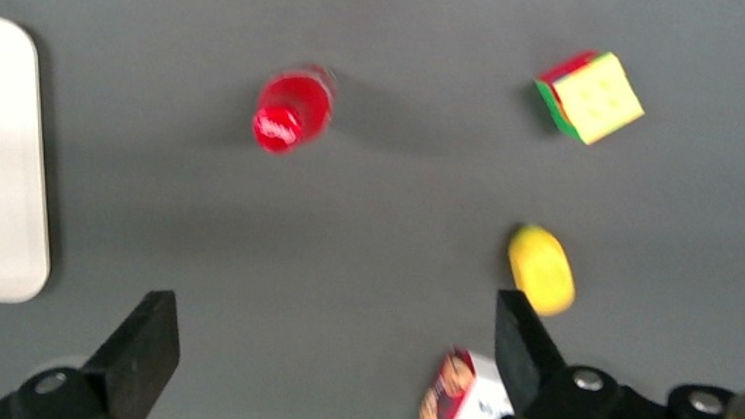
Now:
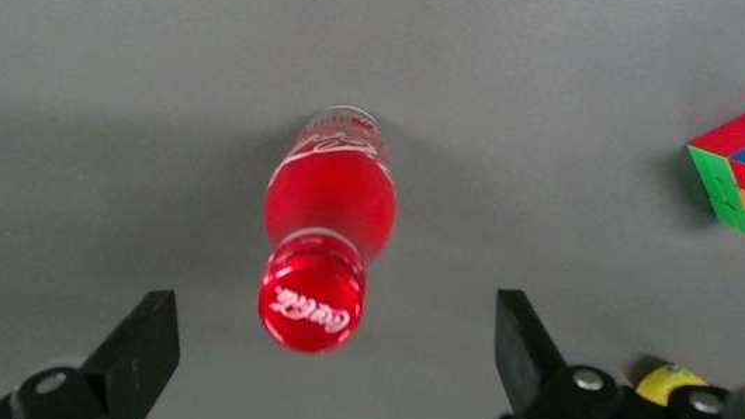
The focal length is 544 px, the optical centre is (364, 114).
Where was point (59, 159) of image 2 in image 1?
[128, 102]
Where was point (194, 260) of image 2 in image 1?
[216, 165]
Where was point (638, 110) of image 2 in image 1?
[501, 58]
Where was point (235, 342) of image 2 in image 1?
[245, 219]
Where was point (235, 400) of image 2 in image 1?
[246, 259]
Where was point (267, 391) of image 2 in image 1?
[267, 252]
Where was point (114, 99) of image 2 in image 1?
[162, 61]
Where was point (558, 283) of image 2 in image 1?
[455, 174]
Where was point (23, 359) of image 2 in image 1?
[107, 235]
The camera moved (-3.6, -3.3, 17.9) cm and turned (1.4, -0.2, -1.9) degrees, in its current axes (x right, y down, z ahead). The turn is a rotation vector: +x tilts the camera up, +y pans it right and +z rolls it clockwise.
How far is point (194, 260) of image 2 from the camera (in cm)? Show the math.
In image 1: (216, 165)
Lens distortion: small
Corrected for the turn = (216, 165) rotated by (-1.4, 0.2, 1.9) degrees = (216, 173)
Disparity in y = 173 - 260 = -87 px
Pixels from centre = 173 - 114 = 59 px
Depth = (focal length * move down - pixels from centre * move ahead) / disparity = (544 * (-3.3) - 59 * 17.9) / (-87) = (-1795.2 - 1056.1) / (-87) = -2851.3 / (-87) = 32.8 cm
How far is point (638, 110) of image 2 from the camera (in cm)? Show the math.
In image 1: (501, 58)
Lens distortion: small
Corrected for the turn = (501, 58) rotated by (-1.4, 0.2, 1.9) degrees = (504, 76)
Disparity in x = 504 - 638 = -134 px
Pixels from centre = 504 - 364 = 140 px
Depth = (focal length * move right - pixels from centre * move ahead) / disparity = (544 * (-3.6) - 140 * 17.9) / (-134) = (-1958.4 - 2506) / (-134) = -4464.4 / (-134) = 33.3 cm
